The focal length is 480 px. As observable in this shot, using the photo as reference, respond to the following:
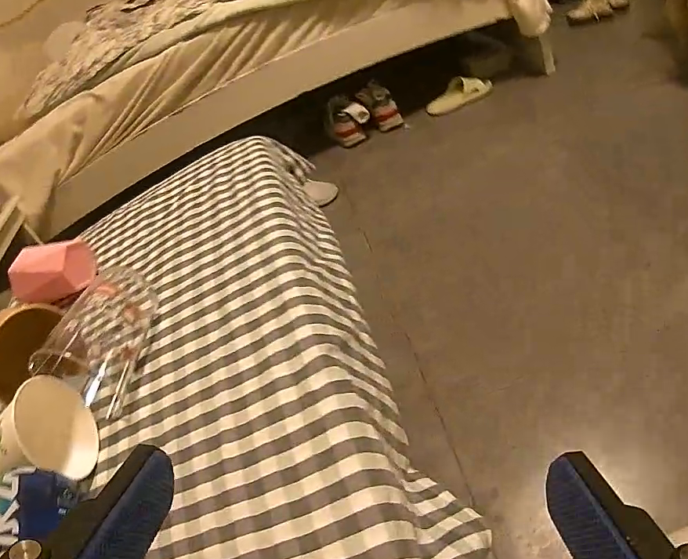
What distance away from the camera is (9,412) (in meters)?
0.238

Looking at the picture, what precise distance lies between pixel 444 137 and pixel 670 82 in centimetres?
81.4

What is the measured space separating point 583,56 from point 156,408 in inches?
72.32

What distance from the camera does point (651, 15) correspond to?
1660mm

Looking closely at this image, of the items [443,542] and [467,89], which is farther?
[467,89]

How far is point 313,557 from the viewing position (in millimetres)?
185

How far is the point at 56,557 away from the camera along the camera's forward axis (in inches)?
2.43

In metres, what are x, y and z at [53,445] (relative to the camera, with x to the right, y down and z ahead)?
(-0.190, 0.103, 0.259)

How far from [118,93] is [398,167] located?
2.857 feet

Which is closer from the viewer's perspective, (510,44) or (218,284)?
(218,284)

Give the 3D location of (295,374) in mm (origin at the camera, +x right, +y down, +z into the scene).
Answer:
(-27, 52, 264)

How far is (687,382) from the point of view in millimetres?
623

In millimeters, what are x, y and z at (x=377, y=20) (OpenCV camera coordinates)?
(91, -769, 1286)

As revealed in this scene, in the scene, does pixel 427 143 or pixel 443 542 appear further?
pixel 427 143

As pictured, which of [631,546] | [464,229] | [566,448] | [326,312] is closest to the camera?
[631,546]

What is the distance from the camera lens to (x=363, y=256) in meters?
1.137

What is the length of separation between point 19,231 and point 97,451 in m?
1.371

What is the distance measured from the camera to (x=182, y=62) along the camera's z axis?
126.1 centimetres

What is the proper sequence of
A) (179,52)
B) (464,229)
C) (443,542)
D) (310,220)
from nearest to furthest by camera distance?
1. (443,542)
2. (310,220)
3. (464,229)
4. (179,52)

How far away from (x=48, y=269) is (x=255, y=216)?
0.224 metres

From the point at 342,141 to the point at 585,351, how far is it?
1070 millimetres

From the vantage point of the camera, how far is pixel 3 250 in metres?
1.158

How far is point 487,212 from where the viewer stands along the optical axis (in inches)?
42.69
